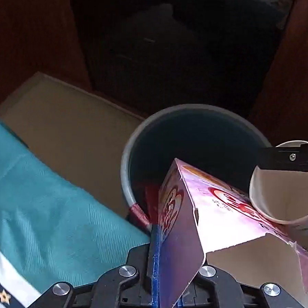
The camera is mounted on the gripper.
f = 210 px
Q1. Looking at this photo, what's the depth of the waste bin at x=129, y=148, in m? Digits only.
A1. 0.284

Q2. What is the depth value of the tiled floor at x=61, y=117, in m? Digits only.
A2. 0.906

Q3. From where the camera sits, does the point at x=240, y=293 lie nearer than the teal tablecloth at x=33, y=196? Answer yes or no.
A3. yes

